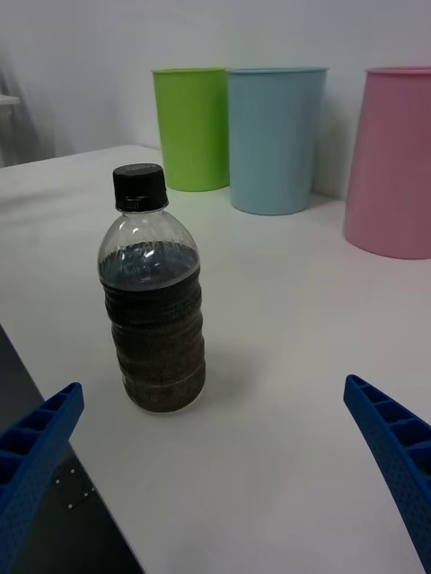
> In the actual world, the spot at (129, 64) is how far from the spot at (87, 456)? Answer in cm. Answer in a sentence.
The Euclidean distance from the spot at (129, 64) to the spot at (87, 456) measures 109.2 cm.
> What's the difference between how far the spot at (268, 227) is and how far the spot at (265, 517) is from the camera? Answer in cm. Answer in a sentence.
Subtracting the depth of the spot at (265, 517) from that of the spot at (268, 227) gives 36.8 cm.
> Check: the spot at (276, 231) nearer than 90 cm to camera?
yes
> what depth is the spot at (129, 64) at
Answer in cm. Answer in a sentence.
From the lens, the spot at (129, 64) is about 100.8 cm away.
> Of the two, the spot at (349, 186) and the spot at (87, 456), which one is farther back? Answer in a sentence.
Between the spot at (349, 186) and the spot at (87, 456), the one lying at greater depth is the spot at (349, 186).
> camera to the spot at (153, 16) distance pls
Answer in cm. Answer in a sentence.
The range from the camera to the spot at (153, 16) is 85.9 cm.
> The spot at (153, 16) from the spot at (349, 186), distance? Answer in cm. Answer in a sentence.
The spot at (349, 186) lies at a distance from the spot at (153, 16) of about 71.5 cm.
